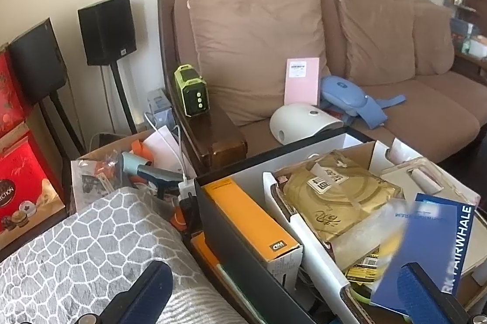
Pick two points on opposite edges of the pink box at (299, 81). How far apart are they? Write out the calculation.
Actual size ≈ 11.7 cm
Opposite edges: (284, 81), (319, 81)
Size in the image = 319 - 284 = 35 px
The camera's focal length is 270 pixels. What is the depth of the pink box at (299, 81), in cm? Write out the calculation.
Depth = focal length · actual size / size in the image = 270 · 11.7 / 35 = 90.3 cm
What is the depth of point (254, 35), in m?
0.806
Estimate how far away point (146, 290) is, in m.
0.081
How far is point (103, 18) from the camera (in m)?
0.570
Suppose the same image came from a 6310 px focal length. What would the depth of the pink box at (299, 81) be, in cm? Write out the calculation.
Depth = focal length · actual size / size in the image = 6310 · 11.7 / 35 = 2109.3 cm
